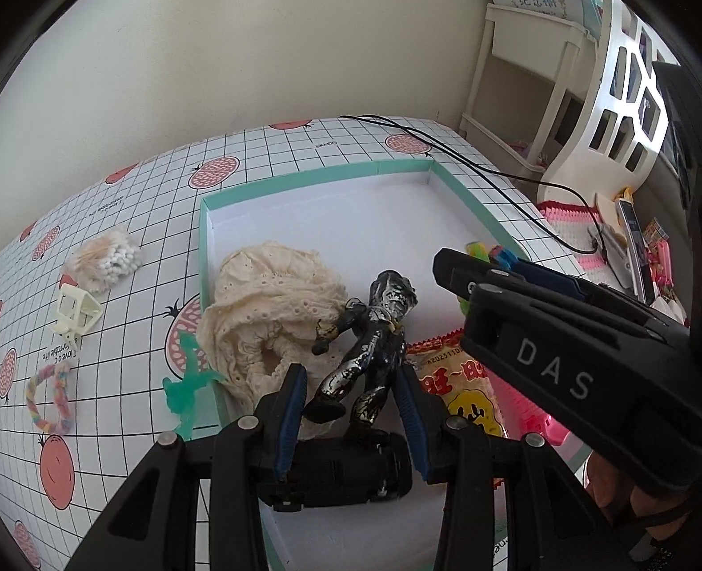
Need depth of the spot at pixel (334, 87) from the camera. Use cm. Answer in a sentence.
Answer:
In camera coordinates, the spot at pixel (334, 87) has a depth of 38.2 centimetres.
Need depth of the spot at pixel (150, 168) from the camera. Use cm. Answer in a sentence.
Answer:
In camera coordinates, the spot at pixel (150, 168) has a depth of 29.4 centimetres.
Need depth of the spot at pixel (359, 143) from the camera. Use cm. Answer in a sentence.
Answer:
In camera coordinates, the spot at pixel (359, 143) has a depth of 32.9 centimetres.
Need depth of the spot at pixel (450, 92) from the camera. Use cm. Answer in a sentence.
Answer:
In camera coordinates, the spot at pixel (450, 92) has a depth of 42.2 centimetres.
Need depth of the spot at pixel (466, 222) from the camera. Use cm. Answer in a sentence.
Answer:
In camera coordinates, the spot at pixel (466, 222) has a depth of 23.8 centimetres.
